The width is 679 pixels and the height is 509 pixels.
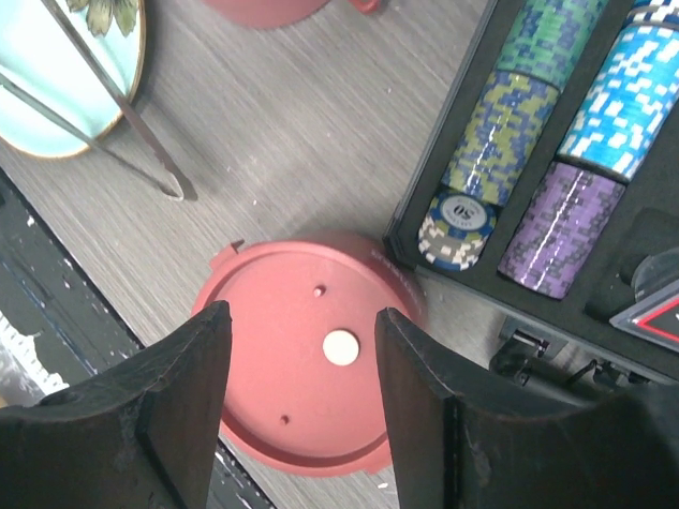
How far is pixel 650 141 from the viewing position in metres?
0.245

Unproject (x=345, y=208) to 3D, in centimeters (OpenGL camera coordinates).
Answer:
(0.4, 3.4, -35.0)

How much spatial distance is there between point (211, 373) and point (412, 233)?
0.196 metres

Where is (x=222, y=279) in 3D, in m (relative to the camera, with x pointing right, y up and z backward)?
(-0.069, -0.015, -0.272)

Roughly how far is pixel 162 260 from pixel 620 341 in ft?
1.117

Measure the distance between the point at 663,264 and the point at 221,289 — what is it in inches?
10.10

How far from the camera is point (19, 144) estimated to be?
386mm

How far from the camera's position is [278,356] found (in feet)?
0.922

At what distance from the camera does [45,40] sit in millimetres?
384

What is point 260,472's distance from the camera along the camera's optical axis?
0.404 metres

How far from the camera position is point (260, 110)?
35.5cm

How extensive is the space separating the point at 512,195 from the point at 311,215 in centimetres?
14.7

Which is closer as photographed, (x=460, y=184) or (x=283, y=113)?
(x=460, y=184)

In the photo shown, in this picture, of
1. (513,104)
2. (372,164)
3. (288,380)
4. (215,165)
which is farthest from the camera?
(215,165)

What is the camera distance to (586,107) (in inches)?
9.91

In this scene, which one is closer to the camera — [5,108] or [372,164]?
[372,164]

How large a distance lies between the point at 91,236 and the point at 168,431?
38.5 centimetres

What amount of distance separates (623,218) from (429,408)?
0.229m

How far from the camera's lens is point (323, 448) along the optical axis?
0.284 meters

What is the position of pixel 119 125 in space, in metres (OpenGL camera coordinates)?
(-0.187, 0.110, -0.384)

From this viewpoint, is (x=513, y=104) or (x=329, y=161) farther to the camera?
(x=329, y=161)

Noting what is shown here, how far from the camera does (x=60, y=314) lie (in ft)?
1.411

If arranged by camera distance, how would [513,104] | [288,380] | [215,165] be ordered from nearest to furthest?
[513,104] → [288,380] → [215,165]
